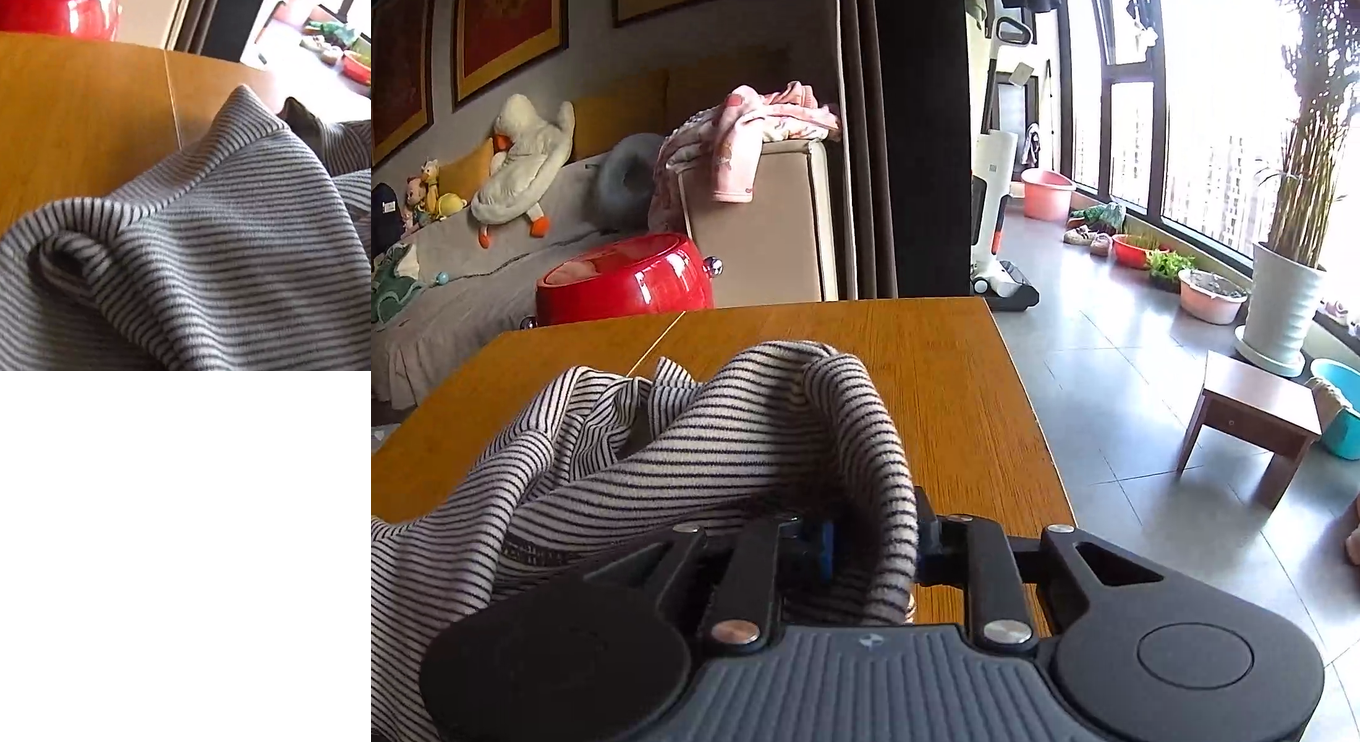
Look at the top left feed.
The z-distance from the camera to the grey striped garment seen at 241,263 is 0.158 m.
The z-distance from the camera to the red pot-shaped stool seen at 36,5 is 0.455 m.
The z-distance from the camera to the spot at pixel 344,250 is 0.162 m.
